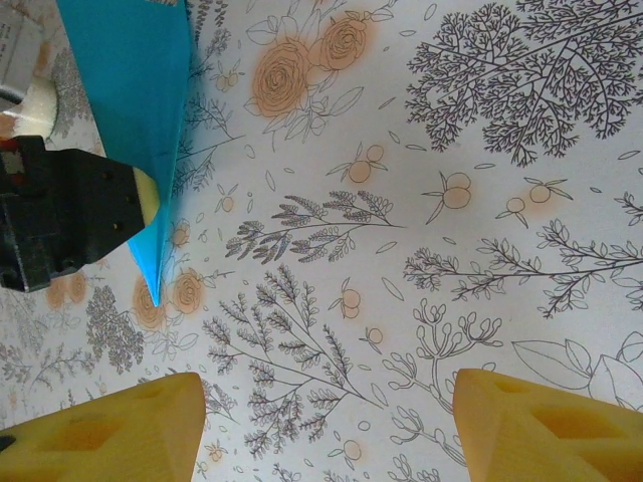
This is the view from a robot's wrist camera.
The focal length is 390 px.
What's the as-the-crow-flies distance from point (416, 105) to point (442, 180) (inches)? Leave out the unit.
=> 1.4
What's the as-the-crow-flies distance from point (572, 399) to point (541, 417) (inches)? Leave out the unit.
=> 0.3
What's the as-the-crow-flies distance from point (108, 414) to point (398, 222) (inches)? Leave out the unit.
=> 5.2
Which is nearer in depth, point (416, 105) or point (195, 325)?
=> point (416, 105)
